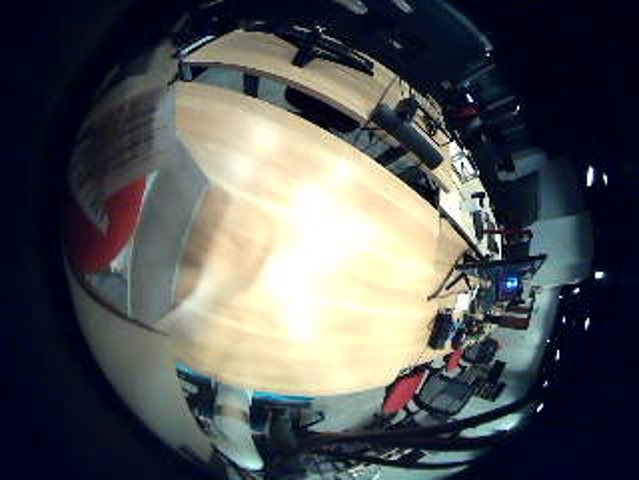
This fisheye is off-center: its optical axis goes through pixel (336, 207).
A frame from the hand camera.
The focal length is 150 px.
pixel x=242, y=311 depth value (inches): 10.0
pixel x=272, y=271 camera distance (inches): 11.6
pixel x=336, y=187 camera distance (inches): 15.1
